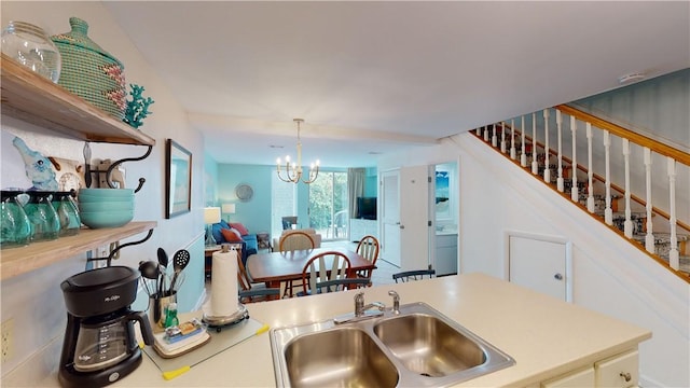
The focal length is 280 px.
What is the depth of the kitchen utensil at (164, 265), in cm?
103.7
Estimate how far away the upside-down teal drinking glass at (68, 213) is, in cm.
75.8
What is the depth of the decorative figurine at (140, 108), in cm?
105.9
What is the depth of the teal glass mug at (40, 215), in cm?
66.6
